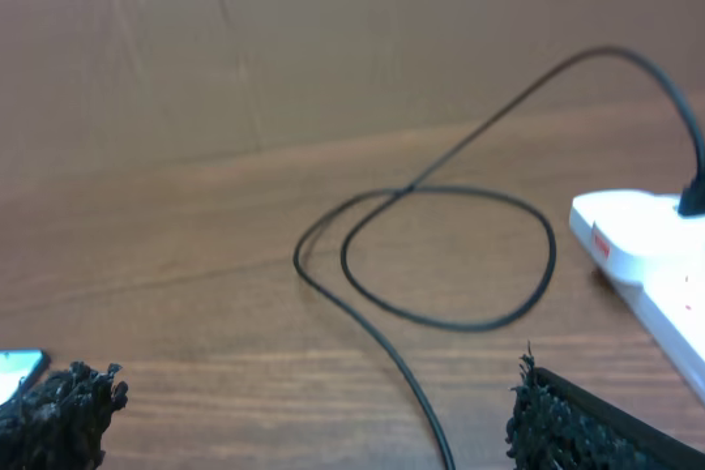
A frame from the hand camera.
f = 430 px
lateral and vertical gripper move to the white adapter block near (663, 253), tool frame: right by 19.9 cm; down by 4.0 cm
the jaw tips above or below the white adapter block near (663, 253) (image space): below
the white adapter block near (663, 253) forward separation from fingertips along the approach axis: 14.4 cm
